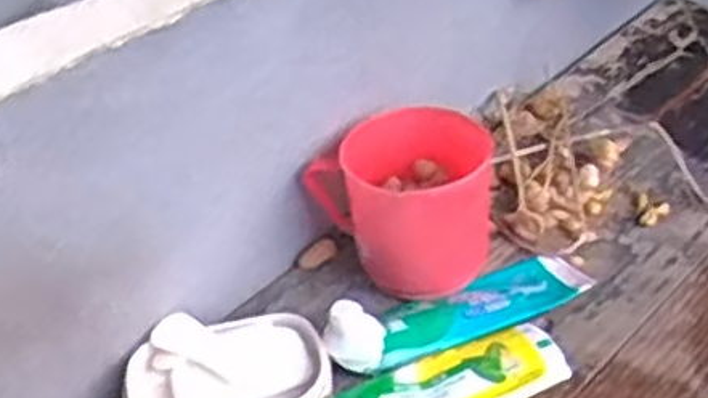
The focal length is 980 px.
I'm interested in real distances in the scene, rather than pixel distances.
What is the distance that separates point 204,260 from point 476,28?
28.1 cm

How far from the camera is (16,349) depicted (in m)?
0.539

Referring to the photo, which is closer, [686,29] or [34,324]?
[34,324]

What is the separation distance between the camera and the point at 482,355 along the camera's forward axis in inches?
24.11

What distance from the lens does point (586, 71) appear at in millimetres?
870

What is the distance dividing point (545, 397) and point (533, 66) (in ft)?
1.046

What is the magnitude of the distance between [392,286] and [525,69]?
25.4cm

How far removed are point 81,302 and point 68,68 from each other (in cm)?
14.1

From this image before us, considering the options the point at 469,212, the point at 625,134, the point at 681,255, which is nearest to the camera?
the point at 469,212

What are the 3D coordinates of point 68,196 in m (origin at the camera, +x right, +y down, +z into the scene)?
(-0.147, -0.002, 0.522)

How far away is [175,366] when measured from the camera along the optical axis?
0.601 metres

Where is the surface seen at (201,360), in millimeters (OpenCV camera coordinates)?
(-90, 95, 602)

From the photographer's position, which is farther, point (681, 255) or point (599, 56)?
point (599, 56)

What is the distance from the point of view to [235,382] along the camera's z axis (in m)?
0.591

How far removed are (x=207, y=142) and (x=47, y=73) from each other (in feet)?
0.415

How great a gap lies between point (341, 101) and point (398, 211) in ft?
0.307

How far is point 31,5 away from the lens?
0.458m

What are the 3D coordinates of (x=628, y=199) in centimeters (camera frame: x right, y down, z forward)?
(21.1, 0.1, 74.1)

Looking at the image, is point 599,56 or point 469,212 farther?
point 599,56

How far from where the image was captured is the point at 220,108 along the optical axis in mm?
580

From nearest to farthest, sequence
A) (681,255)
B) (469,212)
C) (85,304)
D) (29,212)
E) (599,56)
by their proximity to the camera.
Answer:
(29,212)
(85,304)
(469,212)
(681,255)
(599,56)

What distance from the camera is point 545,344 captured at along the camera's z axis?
61.9 cm

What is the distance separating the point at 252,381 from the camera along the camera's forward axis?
0.592 meters
